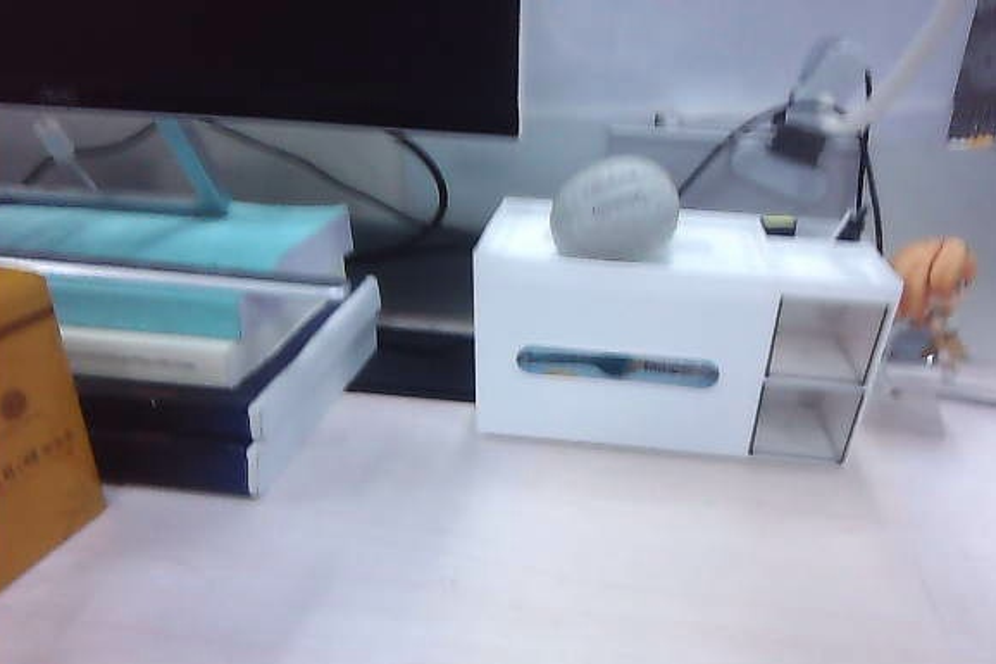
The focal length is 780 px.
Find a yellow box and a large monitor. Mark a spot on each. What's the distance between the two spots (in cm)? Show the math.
Yellow box: pixel (43, 492), depth ≈ 37.8 cm
Large monitor: pixel (416, 64), depth ≈ 41.7 cm
Offset in the image plane ≈ 28.2 cm
Depth offset = 41.7 - 37.8 = 3.9 cm
Straight-line distance = sqrt(offset in the image plane^2 + depth offset^2) = sqrt(28.2^2 + 3.9^2) = 28.5 cm
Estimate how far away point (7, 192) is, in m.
0.562
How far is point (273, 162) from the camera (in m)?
0.624
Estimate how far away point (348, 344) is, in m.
0.552
